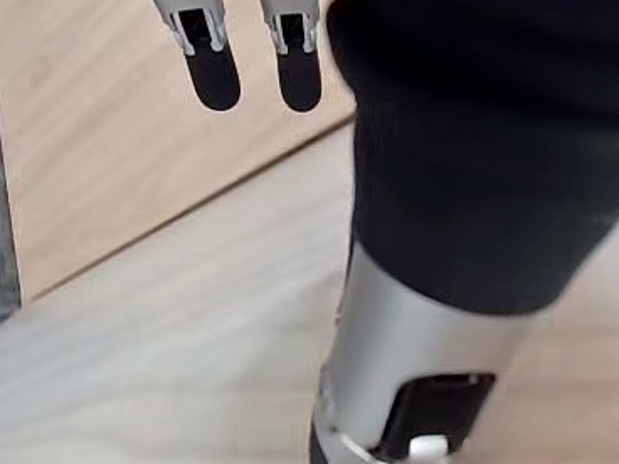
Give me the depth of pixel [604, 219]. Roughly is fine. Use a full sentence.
The image puts pixel [604, 219] at a depth of 6 cm.

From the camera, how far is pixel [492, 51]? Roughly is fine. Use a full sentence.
Looking through the camera, pixel [492, 51] is about 5 cm away.

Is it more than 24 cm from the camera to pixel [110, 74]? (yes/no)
yes

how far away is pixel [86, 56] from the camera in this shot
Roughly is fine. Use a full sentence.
The distance from the camera to pixel [86, 56] is 56 cm.

